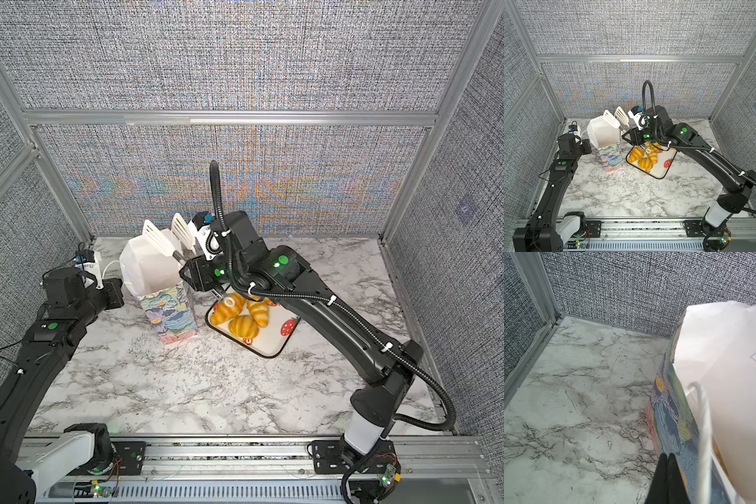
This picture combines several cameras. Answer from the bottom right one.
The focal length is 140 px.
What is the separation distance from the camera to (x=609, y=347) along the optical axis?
0.44 m

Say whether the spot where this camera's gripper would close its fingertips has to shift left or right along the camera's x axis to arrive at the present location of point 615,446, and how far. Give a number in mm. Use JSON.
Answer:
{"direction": "left", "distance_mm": 48}

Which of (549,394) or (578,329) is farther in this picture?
(578,329)

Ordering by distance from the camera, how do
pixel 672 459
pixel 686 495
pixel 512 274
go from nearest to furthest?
pixel 686 495
pixel 672 459
pixel 512 274

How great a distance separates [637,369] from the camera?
403 mm

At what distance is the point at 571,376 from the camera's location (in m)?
0.38

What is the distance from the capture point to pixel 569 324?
470mm

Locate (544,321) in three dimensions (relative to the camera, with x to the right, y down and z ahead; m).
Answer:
(-0.248, -0.157, 0.498)

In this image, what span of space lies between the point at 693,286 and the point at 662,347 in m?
0.19

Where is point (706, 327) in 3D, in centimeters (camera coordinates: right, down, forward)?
(7.5, -4.7, 12.6)

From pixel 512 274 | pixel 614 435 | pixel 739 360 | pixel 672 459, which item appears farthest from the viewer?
pixel 512 274

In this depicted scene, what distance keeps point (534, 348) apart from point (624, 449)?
13.53 inches

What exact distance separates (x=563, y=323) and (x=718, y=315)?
17.83 inches

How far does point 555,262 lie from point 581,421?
0.38 m

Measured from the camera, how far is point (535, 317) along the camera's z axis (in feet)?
1.58

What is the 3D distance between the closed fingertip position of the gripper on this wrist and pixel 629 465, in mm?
218

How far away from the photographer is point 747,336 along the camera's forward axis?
138mm

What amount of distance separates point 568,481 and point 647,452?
140 mm

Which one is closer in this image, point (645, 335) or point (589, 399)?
point (589, 399)

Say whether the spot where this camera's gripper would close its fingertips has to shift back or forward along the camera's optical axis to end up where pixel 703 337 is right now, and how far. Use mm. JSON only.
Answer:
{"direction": "forward", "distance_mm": 48}

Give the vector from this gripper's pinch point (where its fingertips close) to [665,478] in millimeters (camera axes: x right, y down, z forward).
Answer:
(-4, -4, -23)

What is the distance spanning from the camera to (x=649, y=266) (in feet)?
1.20

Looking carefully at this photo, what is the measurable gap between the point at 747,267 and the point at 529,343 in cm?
62.1

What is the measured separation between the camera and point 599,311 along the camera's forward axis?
49.0 centimetres

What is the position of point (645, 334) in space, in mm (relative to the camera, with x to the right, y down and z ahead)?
(57, -138, 482)

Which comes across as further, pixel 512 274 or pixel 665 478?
pixel 512 274

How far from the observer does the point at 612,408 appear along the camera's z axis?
1.108 ft
